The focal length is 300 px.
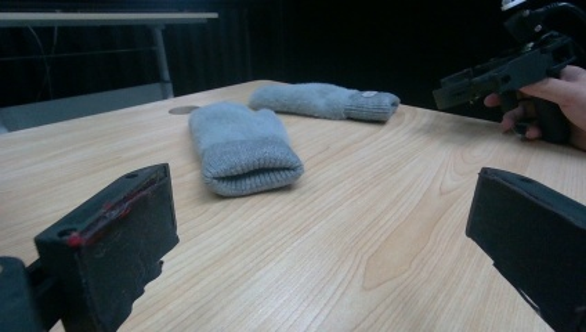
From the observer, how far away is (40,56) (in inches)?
32.16

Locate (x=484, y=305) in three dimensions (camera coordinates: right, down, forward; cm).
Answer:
(9.8, 7.1, 15.3)

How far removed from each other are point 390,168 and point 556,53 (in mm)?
204

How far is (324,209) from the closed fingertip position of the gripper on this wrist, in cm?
12.2

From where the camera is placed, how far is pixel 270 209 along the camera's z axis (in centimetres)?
23.2

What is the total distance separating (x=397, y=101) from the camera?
42.1 cm

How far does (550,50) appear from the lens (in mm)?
295

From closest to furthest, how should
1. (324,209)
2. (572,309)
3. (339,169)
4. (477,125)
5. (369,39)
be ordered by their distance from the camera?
(572,309) → (324,209) → (339,169) → (477,125) → (369,39)

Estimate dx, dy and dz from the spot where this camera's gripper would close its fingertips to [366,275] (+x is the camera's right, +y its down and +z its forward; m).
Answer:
(0.033, 0.056, 0.059)

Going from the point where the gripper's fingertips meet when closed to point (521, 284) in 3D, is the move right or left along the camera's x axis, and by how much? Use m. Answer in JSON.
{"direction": "right", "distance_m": 0.047}

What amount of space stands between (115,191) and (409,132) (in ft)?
1.216

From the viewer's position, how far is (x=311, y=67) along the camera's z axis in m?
0.865

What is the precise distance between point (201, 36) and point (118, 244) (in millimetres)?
1099

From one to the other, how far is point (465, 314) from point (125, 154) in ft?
1.103

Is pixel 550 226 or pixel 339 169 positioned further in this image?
pixel 339 169

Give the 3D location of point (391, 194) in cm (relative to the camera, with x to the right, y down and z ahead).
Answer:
(8.2, 2.3, 25.1)

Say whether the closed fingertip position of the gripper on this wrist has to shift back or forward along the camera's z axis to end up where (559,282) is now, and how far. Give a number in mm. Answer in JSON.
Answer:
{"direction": "back", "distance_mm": 48}

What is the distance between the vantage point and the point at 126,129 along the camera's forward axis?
1.321ft

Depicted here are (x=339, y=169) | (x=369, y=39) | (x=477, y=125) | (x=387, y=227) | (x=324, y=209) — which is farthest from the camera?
(x=369, y=39)

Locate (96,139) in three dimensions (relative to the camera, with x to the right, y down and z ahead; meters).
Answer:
(-0.246, -0.034, 0.372)

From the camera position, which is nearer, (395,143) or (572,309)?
(572,309)

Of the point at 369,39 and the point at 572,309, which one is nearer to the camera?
the point at 572,309

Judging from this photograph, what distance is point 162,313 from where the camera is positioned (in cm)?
15.1

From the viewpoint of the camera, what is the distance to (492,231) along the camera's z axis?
0.082 meters

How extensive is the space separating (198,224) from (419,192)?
0.588ft

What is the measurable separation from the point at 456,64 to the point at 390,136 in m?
0.321

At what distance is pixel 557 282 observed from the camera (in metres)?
0.065
